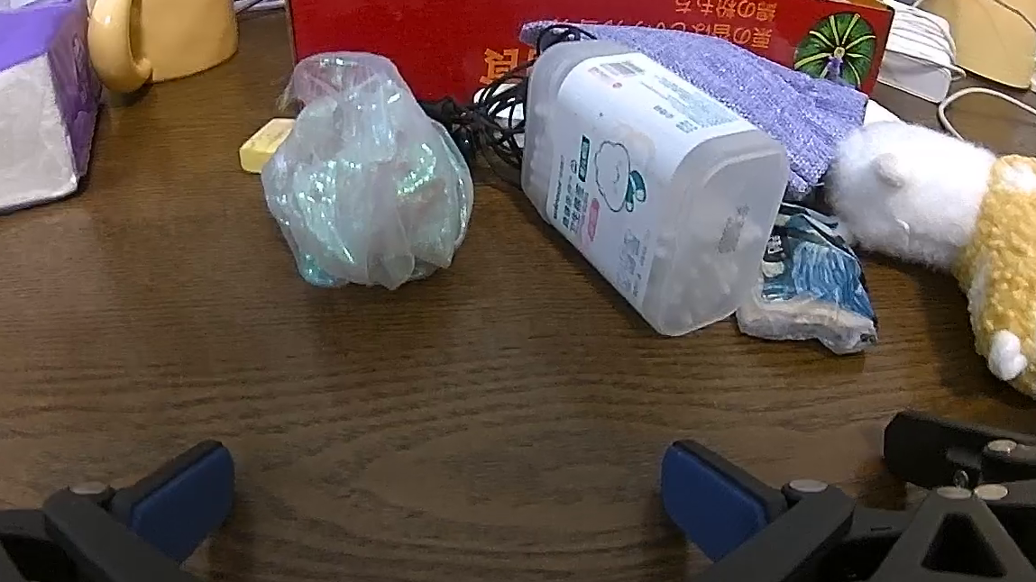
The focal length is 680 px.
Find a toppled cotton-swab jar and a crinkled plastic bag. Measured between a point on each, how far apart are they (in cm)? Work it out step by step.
Toppled cotton-swab jar: at (643, 183), depth ≈ 17.7 cm
Crinkled plastic bag: at (368, 187), depth ≈ 18.1 cm
Offset across the image ≈ 7.5 cm
Depth offset = 18.1 − 17.7 = 0.4 cm
Straight-line distance = √(offset across the image² + depth offset²) = √(7.5² + 0.4²) = 7.5 cm
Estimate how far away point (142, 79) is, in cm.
35.0
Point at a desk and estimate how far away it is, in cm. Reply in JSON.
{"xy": [3, 327], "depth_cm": 19.9}
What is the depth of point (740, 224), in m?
0.18
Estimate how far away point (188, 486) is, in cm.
11.6
